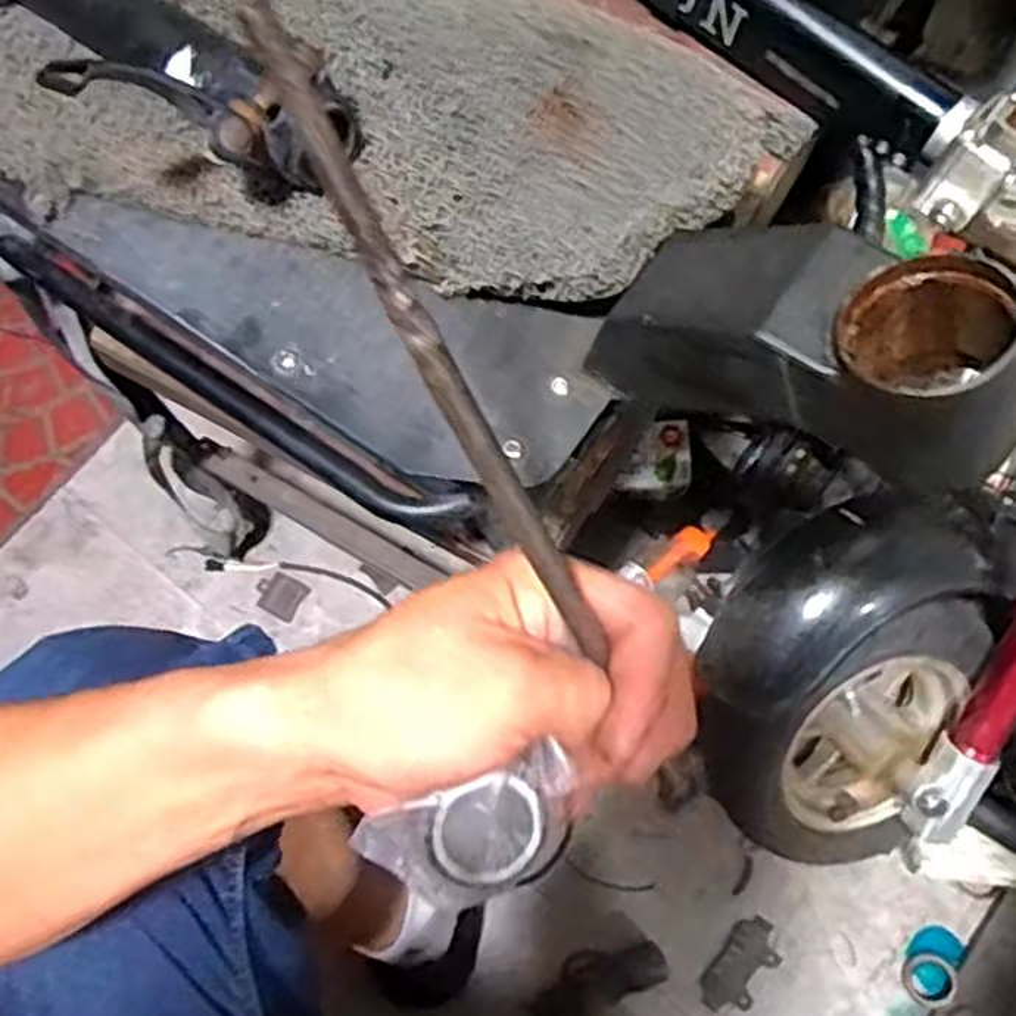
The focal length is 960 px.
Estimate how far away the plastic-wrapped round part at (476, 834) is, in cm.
32.3
